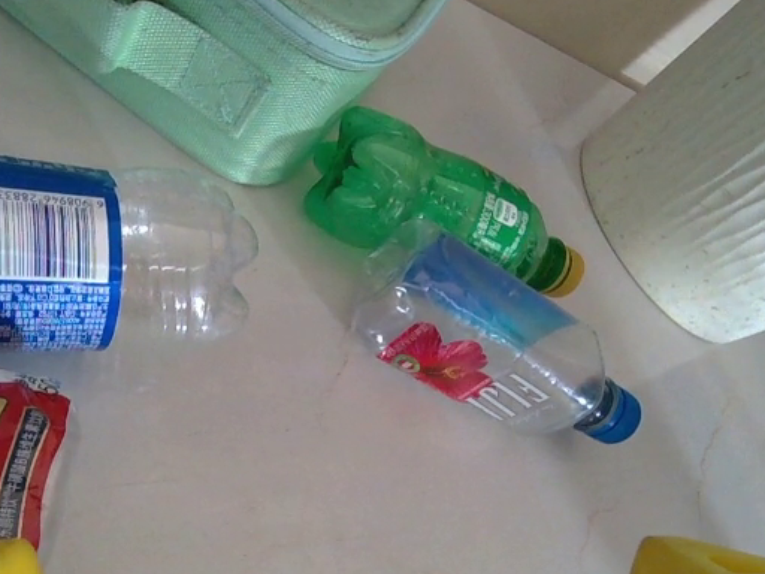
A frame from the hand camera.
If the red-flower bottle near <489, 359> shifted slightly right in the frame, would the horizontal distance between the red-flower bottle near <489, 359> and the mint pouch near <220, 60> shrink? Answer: no
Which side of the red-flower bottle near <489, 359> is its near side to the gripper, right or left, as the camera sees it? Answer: left
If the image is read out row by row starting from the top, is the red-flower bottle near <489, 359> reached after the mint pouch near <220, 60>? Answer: yes
